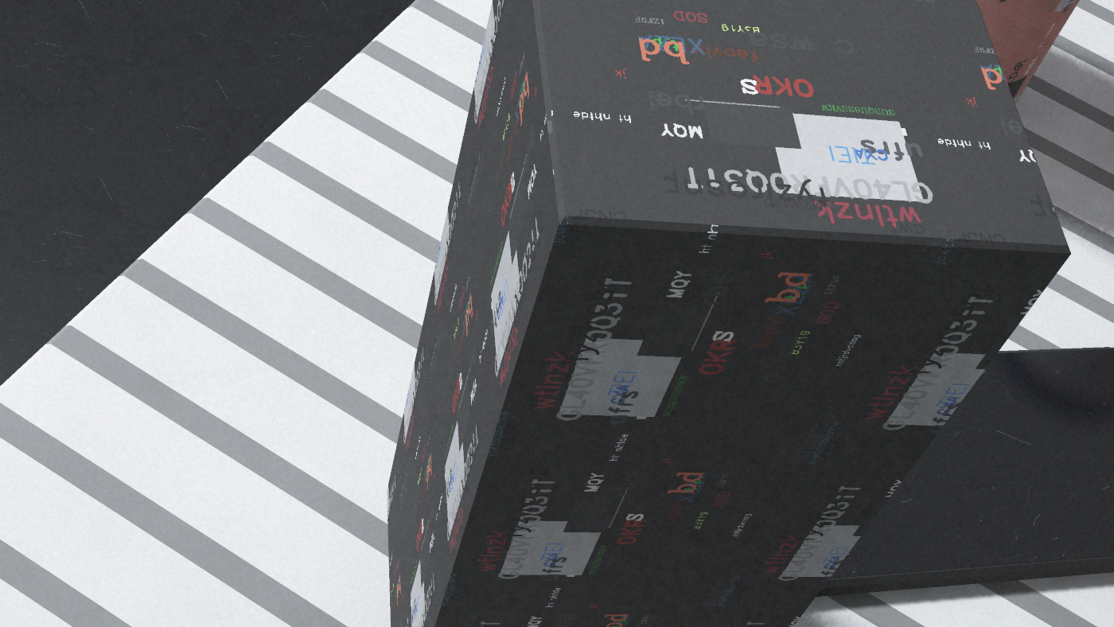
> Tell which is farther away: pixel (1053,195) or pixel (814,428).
pixel (1053,195)
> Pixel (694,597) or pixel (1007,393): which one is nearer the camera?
pixel (694,597)
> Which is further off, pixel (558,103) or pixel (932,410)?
pixel (932,410)
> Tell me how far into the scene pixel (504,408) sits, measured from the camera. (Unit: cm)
23.3 centimeters
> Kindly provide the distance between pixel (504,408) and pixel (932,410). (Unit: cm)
7.1 centimeters
